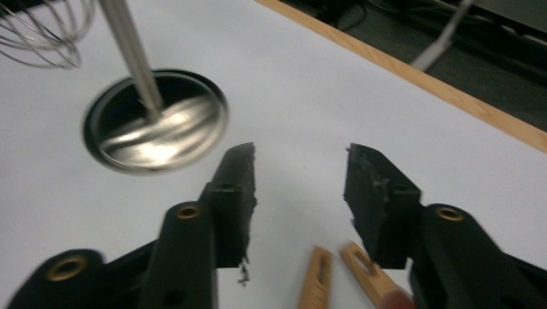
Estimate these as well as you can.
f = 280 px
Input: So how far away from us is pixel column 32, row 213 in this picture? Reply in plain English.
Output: I'd estimate 0.232 m.
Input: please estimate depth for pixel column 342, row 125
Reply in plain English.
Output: Maybe 0.309 m.
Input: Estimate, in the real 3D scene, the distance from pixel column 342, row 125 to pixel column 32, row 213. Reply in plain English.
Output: My estimate is 0.298 m.
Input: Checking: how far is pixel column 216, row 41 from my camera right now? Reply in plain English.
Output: It's roughly 0.381 m from the lens.
